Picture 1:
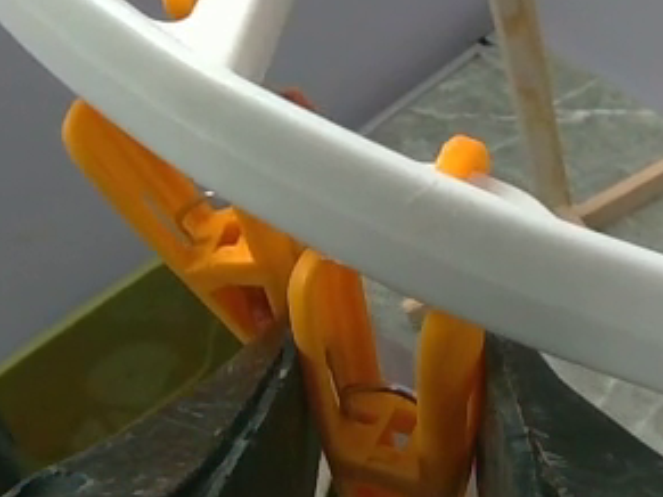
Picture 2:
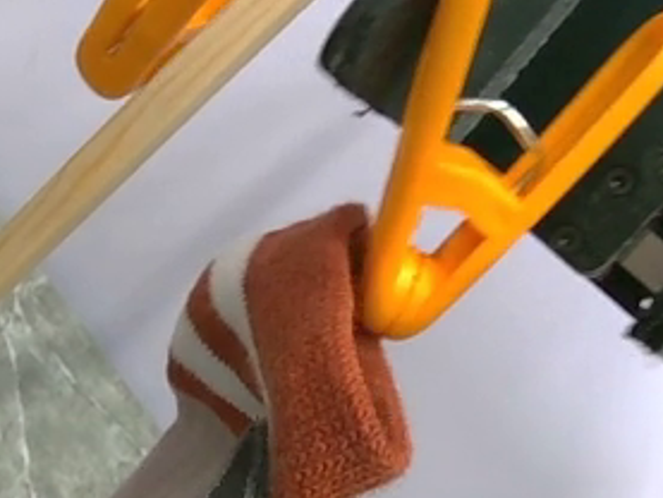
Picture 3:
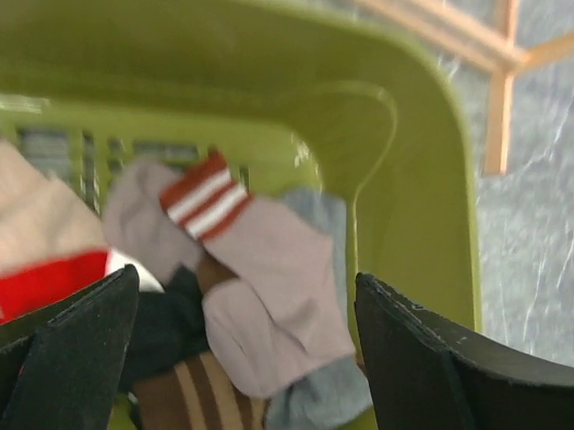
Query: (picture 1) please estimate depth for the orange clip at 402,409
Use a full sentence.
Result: The orange clip at 402,409 sits 12.3 centimeters from the camera.
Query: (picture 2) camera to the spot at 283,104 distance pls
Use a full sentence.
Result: The distance from the camera to the spot at 283,104 is 78.0 centimeters.
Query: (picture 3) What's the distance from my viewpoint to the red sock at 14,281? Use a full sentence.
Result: Measured from the camera, the red sock at 14,281 is 22.7 centimeters away.
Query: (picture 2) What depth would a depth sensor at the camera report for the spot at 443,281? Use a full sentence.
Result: The spot at 443,281 has a depth from the camera of 13.5 centimeters.
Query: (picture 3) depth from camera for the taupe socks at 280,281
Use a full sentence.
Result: The z-distance from the camera to the taupe socks at 280,281 is 31.7 centimeters.
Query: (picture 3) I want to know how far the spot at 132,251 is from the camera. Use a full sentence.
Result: Seen from the camera, the spot at 132,251 lies at a depth of 28.4 centimeters.
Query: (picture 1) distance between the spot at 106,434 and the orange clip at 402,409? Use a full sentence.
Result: The vector from the spot at 106,434 to the orange clip at 402,409 has a length of 55.4 centimeters.
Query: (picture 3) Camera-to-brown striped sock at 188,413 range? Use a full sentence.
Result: Looking through the camera, the brown striped sock at 188,413 is about 26.2 centimeters away.
